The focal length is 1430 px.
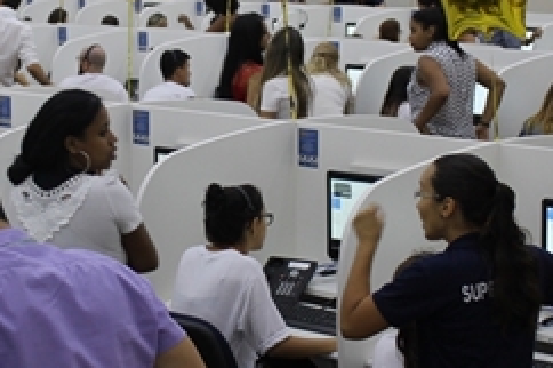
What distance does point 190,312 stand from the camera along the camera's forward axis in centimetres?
382

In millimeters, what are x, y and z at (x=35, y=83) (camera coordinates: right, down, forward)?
(-1341, -558, 7880)

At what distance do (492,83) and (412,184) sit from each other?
2.17m

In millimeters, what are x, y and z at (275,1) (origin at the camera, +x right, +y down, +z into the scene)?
(-9, -1601, 12502)

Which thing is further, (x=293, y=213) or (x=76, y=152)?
(x=293, y=213)

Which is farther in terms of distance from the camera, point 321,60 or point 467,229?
point 321,60

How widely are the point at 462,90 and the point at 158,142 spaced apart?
143 cm

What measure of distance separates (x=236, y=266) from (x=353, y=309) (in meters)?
0.80

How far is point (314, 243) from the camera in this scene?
4946 millimetres

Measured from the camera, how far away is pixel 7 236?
7.24 feet

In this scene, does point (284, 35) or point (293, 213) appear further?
point (284, 35)

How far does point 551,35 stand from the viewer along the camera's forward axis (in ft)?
32.9

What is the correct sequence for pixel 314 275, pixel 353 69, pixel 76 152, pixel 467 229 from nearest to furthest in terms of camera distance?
1. pixel 467 229
2. pixel 76 152
3. pixel 314 275
4. pixel 353 69

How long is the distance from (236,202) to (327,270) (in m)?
1.03

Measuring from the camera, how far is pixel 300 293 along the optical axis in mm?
4486

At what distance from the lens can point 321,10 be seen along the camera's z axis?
10.9m

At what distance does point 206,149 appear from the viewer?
4.67 meters

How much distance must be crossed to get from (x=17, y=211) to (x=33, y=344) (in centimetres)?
181

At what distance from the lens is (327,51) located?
6694 millimetres

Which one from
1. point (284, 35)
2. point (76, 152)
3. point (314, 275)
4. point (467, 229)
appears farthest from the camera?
point (284, 35)

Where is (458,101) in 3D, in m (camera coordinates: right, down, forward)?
(0.75, -0.34, 6.02)

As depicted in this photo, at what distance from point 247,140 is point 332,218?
386 mm

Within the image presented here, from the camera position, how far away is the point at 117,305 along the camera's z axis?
2.19 meters
